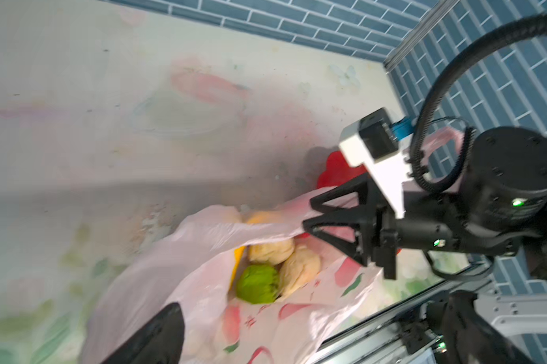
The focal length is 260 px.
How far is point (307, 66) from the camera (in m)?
0.787
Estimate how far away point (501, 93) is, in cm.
75.7
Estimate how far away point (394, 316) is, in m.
0.579
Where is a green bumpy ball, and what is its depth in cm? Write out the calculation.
Position in the image: (257, 284)
Endpoints: (236, 284), (278, 284)
Apparent size = 278 - 236 = 42 px
Real size ≈ 6.7 cm
Depth = focal length × real size / apparent size = 260 × 6.7 / 42 = 41.5 cm
